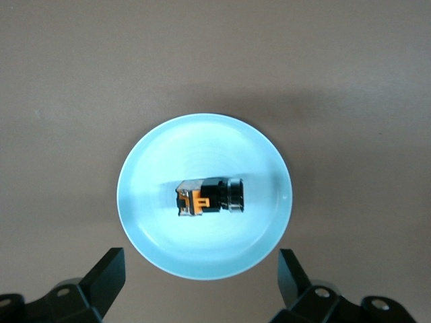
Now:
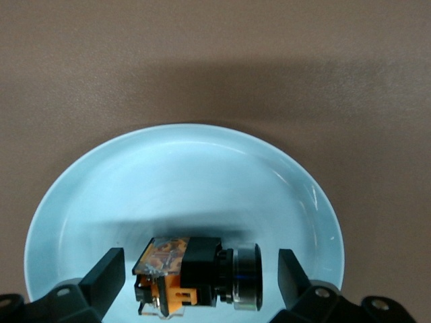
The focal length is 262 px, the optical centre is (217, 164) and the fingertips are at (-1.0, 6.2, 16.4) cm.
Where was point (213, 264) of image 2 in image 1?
[218, 186]
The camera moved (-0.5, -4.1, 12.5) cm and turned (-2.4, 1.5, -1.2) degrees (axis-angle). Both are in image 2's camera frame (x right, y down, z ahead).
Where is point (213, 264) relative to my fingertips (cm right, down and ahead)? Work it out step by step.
In image 1: (218, 186)
Lens distortion: small
Without the rotation = (218, 186) rotated by (2.4, -1.5, 1.2) degrees = (211, 175)
Shift in y = 175 - 264 = -89 px
Pixels from centre = 175 - 164 = 11 px
Depth = (focal length * move down - pixels from centre * move ahead) / shift = (262 * (-4.1) - 11 * 12.5) / (-89) = (-1074.2 - 137.5) / (-89) = -1211.7 / (-89) = 13.6 cm
Right of the camera = (x - centre x) * depth / focal length = (213 - 217) * 13.6 / 262 = -0.2 cm
Down from the camera = (y - centre y) * depth / focal length = (264 - 164) * 13.6 / 262 = 5.2 cm
From the fingertips = (right, down, depth) - fingertips = (-0.2, 5.2, 13.6) - (-1.0, 6.2, 16.4) = (0.8, -1.0, -2.8) cm
Would the fingertips close on that exact spot? maybe
